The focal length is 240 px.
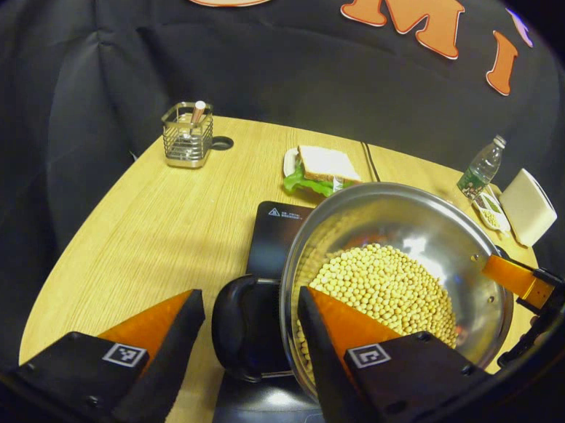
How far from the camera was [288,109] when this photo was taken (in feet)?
1.949

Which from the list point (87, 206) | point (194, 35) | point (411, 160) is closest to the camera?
point (194, 35)

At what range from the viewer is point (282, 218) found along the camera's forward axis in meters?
0.290

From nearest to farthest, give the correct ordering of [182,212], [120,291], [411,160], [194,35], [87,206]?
[120,291] < [182,212] < [194,35] < [87,206] < [411,160]

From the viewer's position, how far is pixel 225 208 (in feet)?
1.145

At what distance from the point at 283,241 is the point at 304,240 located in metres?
0.097

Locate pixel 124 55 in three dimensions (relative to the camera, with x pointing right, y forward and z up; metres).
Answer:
(-0.408, 0.378, 0.476)

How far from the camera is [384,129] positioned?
61.4 cm

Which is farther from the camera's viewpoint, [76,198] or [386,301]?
[76,198]

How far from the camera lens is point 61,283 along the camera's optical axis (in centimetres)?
17.9

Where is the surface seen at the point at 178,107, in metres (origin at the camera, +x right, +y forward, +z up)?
(-0.190, 0.365, 0.223)

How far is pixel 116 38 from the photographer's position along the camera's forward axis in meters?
0.317

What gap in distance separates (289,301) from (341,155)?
0.409 m

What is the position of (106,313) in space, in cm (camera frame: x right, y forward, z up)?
(-18.9, 18.2, -13.8)

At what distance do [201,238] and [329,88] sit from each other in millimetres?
535

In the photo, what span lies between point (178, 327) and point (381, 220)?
0.238 m

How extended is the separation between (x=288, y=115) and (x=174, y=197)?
0.437 metres

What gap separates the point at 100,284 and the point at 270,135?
1.689 feet

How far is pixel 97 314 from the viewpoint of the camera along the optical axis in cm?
17.7

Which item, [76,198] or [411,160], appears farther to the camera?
[411,160]

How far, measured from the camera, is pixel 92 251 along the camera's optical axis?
0.229 m

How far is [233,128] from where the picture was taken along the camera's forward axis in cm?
55.5

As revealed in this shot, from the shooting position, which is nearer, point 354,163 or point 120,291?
point 120,291
